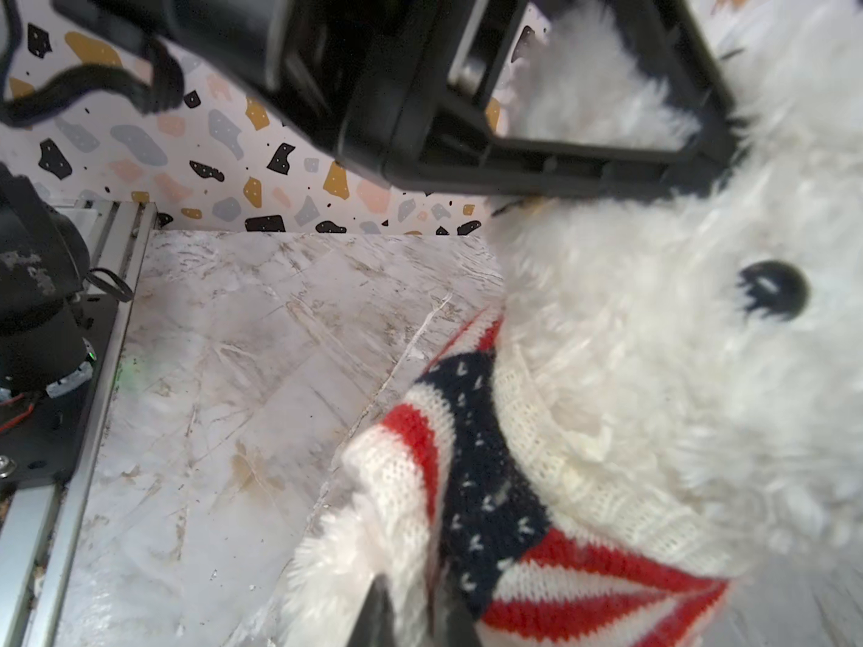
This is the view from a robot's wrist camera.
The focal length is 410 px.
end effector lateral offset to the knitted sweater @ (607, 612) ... Right by 4.9 cm.
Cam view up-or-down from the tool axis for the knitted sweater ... Down.
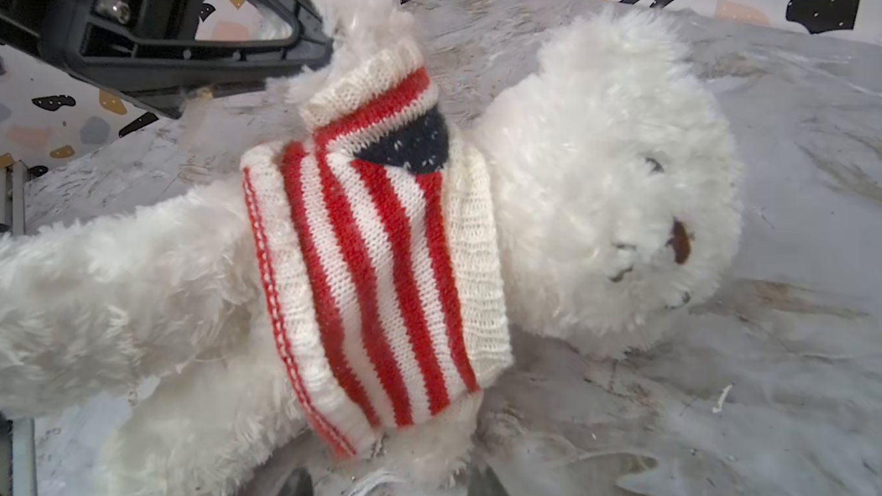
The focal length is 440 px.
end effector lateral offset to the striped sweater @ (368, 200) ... Left by 0.6 cm.
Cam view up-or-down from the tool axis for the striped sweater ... Up.
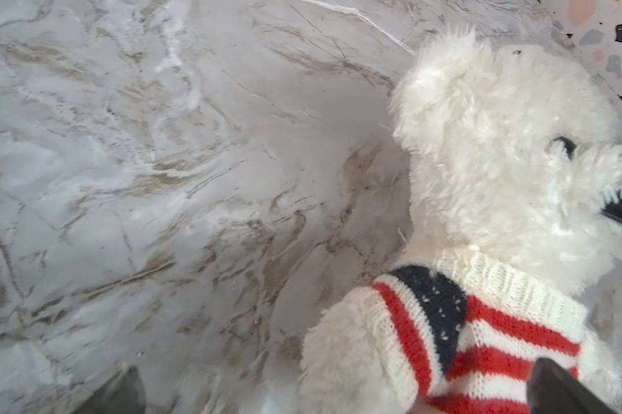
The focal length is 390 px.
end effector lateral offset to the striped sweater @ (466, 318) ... Right by 5.8 cm.
